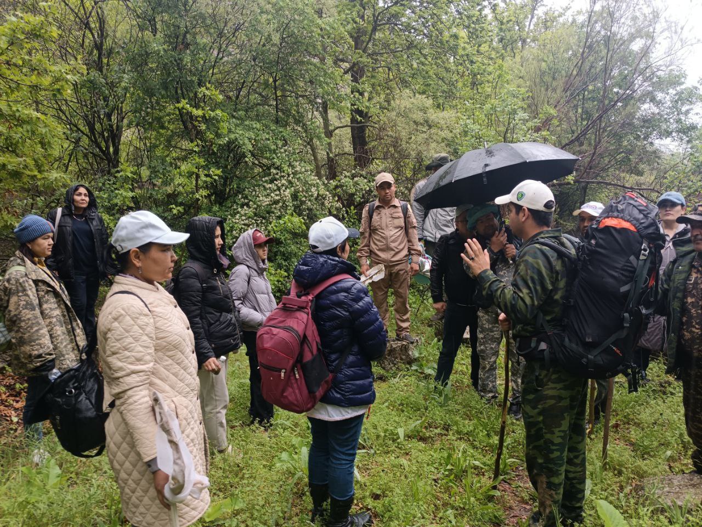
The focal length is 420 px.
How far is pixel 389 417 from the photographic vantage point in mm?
4336

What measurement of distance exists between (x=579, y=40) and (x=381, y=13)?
520 cm

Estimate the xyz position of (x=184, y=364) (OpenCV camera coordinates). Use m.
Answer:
(-0.83, 0.51, 2.11)

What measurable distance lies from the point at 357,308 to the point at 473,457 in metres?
2.09

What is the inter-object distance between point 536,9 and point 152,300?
24813mm

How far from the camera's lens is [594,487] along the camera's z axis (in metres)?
3.19

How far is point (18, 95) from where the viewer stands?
539cm

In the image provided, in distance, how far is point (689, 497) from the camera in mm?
2877

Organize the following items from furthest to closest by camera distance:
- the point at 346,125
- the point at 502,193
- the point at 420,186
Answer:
the point at 346,125 > the point at 420,186 > the point at 502,193

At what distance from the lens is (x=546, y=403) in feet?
8.64

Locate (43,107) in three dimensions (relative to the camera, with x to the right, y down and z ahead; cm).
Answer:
(-561, -284, 768)

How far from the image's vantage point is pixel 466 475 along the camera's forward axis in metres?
3.41

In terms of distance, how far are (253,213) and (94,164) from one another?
11.4 ft

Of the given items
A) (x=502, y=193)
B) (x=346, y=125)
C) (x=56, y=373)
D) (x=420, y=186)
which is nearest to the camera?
(x=56, y=373)

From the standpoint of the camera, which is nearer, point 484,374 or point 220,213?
point 484,374

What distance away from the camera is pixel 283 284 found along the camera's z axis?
8.48 meters

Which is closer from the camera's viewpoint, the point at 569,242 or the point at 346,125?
the point at 569,242

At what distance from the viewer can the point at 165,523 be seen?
1.97m

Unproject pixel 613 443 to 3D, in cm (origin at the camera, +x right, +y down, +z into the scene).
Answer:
(243, 166, 389)

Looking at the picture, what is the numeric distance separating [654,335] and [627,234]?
2948 millimetres

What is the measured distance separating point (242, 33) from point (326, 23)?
5.62 feet

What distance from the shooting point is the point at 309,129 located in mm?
9359

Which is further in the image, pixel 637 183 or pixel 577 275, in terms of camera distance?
pixel 637 183
